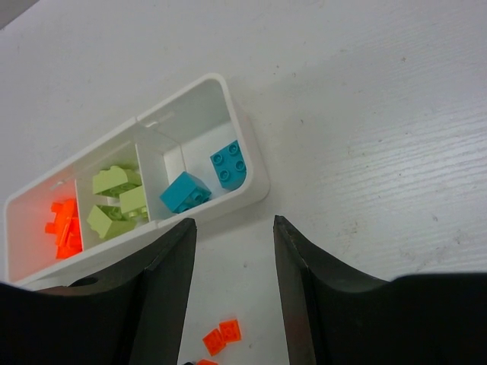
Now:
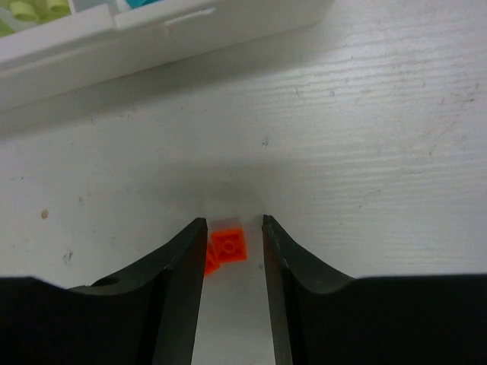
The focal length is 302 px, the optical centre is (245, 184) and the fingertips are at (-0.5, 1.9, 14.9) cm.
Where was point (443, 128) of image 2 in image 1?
[343, 250]
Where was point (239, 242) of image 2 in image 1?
[234, 328]
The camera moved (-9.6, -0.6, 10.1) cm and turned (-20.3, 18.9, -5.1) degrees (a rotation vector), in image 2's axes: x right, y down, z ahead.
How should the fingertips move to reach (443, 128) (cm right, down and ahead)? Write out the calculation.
In image 1: (343, 250)
Lens distortion: small
Corrected for the turn = (343, 250) rotated by (20.3, -18.9, 5.1) degrees = (237, 144)
Shift in x = 237 - 443 = -206 px
Pixels from centre = 237 - 245 = -8 px
Depth = (focal length * move right - pixels from centre * move ahead) / shift = (302 * (-9.6) - (-8) * 10.1) / (-206) = (-2899.2 - (-80.8)) / (-206) = -2818.4 / (-206) = 13.7 cm
Right of the camera = (x - centre x) * depth / focal length = (443 - 245) * 13.7 / 302 = 9.0 cm
Down from the camera = (y - centre y) * depth / focal length = (128 - 184) * 13.7 / 302 = -2.5 cm
Offset = (right, down, depth) - fingertips = (9.0, -2.5, 13.7) - (-0.5, 1.9, 14.9) = (9.5, -4.4, -1.2) cm
Between the fingers? no
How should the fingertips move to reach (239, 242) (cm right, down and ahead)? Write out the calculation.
In image 1: (234, 328)
Lens distortion: small
Corrected for the turn = (234, 328) rotated by (20.3, -18.9, 5.1) degrees = (126, 210)
Shift in x = 126 - 239 = -113 px
Pixels from centre = 126 - 245 = -119 px
Depth = (focal length * move right - pixels from centre * move ahead) / shift = (302 * (-9.6) - (-119) * 10.1) / (-113) = (-2899.2 - (-1201.9)) / (-113) = -1697.3 / (-113) = 15.0 cm
Right of the camera = (x - centre x) * depth / focal length = (239 - 245) * 15.0 / 302 = -0.3 cm
Down from the camera = (y - centre y) * depth / focal length = (242 - 184) * 15.0 / 302 = 2.9 cm
Offset = (right, down, depth) - fingertips = (-0.3, 2.9, 15.0) - (-0.5, 1.9, 14.9) = (0.2, 1.0, 0.1) cm
Between the fingers? yes
